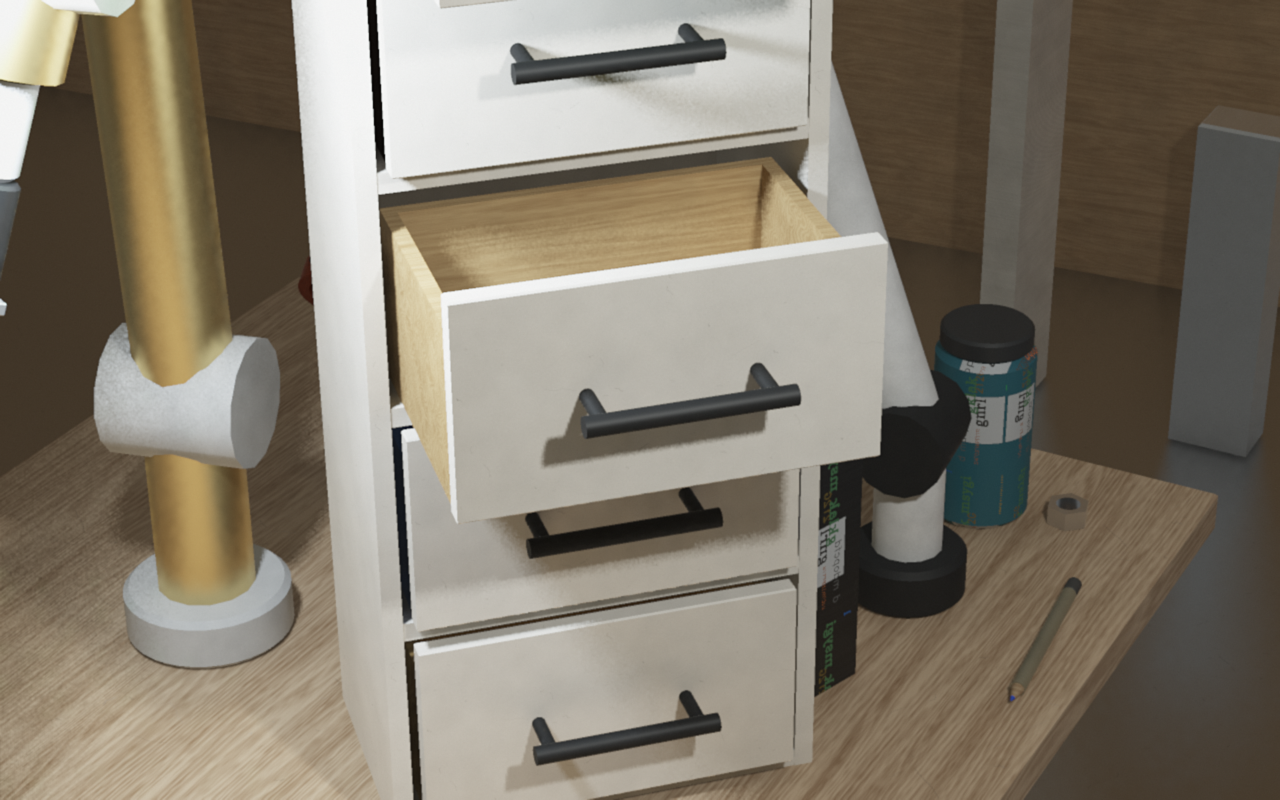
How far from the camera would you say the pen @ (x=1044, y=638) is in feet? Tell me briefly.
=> 5.6 ft, roughly.
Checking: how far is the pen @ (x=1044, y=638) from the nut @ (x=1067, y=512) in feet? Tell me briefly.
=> Close to 0.5 ft.
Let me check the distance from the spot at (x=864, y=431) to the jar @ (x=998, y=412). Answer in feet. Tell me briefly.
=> The distance is about 1.5 ft.
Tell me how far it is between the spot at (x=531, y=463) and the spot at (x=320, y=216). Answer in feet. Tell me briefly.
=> approx 0.8 ft
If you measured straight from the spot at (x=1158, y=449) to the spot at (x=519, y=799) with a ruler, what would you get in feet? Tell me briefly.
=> My estimate is 7.9 ft.
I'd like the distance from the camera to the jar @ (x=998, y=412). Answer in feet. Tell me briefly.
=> Roughly 5.9 ft.
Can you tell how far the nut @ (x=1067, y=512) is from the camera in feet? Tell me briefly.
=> 6.1 ft, roughly.
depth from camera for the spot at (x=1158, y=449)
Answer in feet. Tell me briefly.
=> I'd say 12.6 ft.
